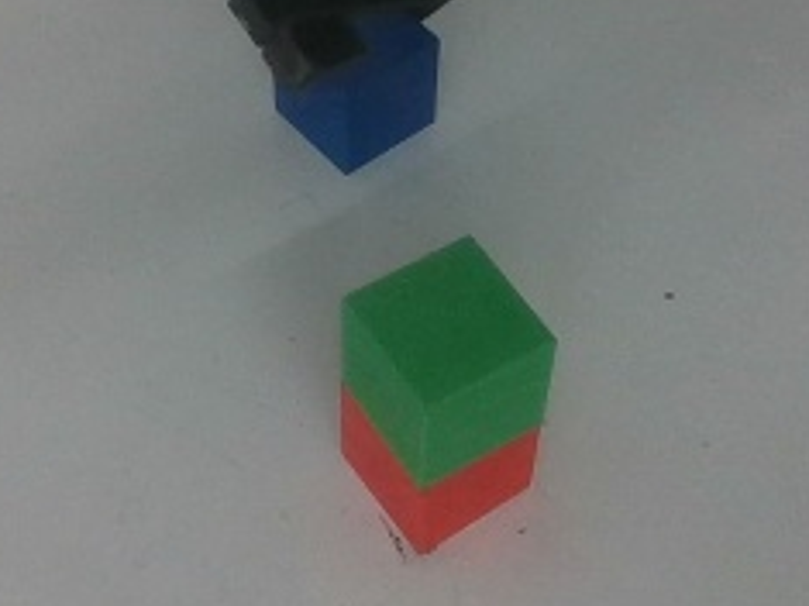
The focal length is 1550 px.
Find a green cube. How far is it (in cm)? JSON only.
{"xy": [445, 339], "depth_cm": 48.7}
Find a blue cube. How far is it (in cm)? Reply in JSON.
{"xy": [363, 108], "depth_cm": 62.7}
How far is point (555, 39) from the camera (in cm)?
69.4
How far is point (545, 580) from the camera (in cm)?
54.1
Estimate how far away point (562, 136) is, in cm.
66.1
